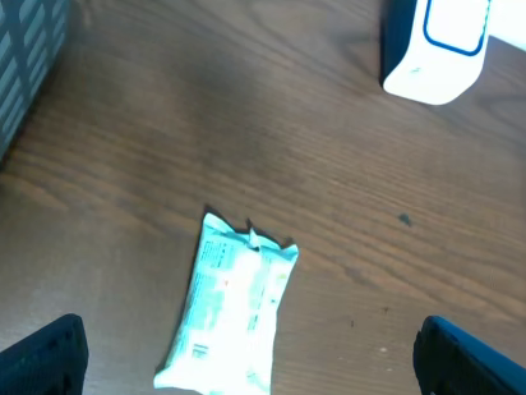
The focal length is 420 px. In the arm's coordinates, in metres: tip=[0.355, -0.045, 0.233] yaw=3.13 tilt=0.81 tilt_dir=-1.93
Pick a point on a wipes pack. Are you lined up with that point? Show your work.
Wipes pack: pixel (221, 356)
Spot straight below the gripper: (140, 322)
Error right in the image: about 0.056 m
Error up in the image: about -0.023 m
Image right, in the arm's axes = (cos(yaw), sin(yaw)) = (cos(3.13), sin(3.13)) = (-1.000, 0.012)
Image up, in the arm's axes = (-sin(yaw), cos(yaw)) = (-0.012, -1.000)
Move = error right * image right + error up * image up = 0.056 * (-1.000, 0.012) + (-0.023) * (-0.012, -1.000) = (-0.056, 0.024) m
New position = tip + move = (0.355, -0.045) + (-0.056, 0.024) = (0.299, -0.021) m
Length of the move = sqrt((-0.056)^2 + 0.024^2) = 0.061 m
Lined up (within 0.02 m)? 0.061 >= 0.02, so no
